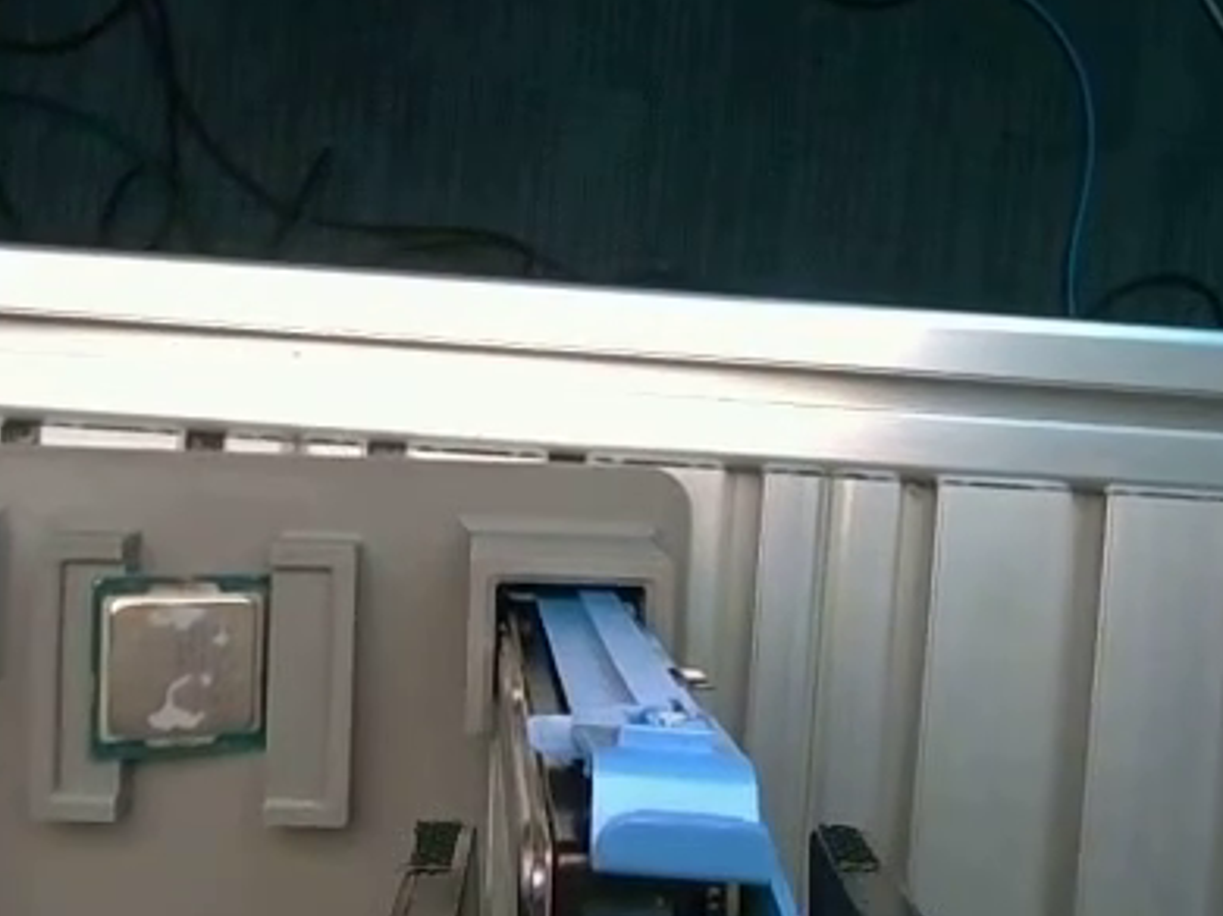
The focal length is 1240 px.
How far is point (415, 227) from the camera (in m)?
1.088
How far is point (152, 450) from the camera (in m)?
0.264
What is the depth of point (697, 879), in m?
0.120
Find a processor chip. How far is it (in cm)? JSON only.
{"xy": [180, 644], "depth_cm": 25.4}
